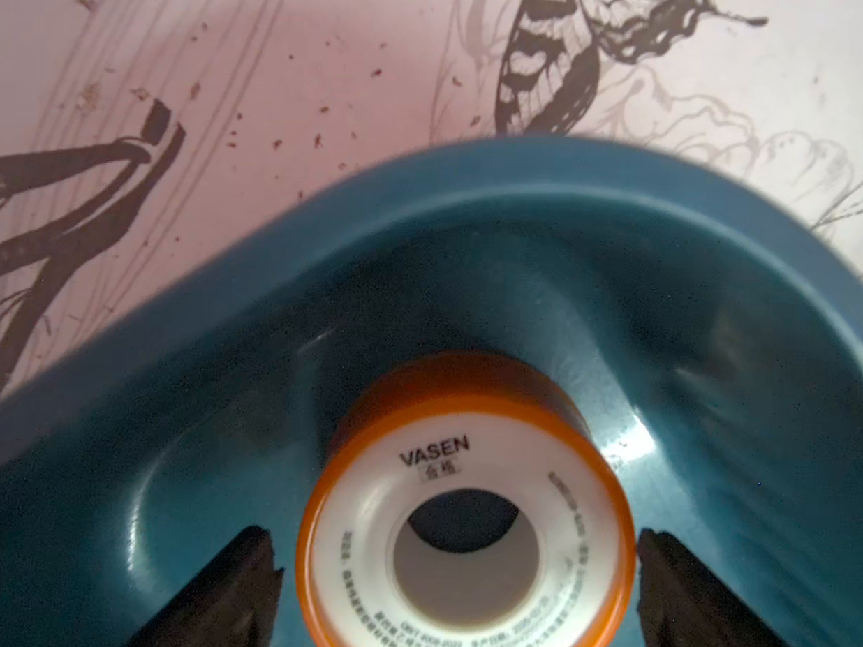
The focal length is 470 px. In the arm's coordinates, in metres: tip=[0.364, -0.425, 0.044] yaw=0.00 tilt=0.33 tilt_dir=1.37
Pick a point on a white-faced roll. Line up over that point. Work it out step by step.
White-faced roll: at (475, 535)
Going straight down, the gripper lands at: (454, 497)
Gap right in the image ≈ 0.005 m
Gap up in the image ≈ -0.009 m
Image right, in the arm's axes = (cos(yaw), sin(yaw)) = (cos(0.00), sin(0.00)) = (1.000, 0.000)
Image up, in the arm's axes = (-sin(yaw), cos(yaw)) = (0.000, 1.000)
Move = gap right · image right + gap up · image up = 0.005 · (1.000, 0.000) + (-0.009) · (0.000, 1.000) = (0.005, -0.009) m
Target = tip + move = (0.364, -0.425) + (0.005, -0.009) = (0.369, -0.434) m
Length of the move = √(0.005² + (-0.009)²) = 0.010 m
Lined up to begin with (within 0.02 m)? 0.010 < 0.02, so yes
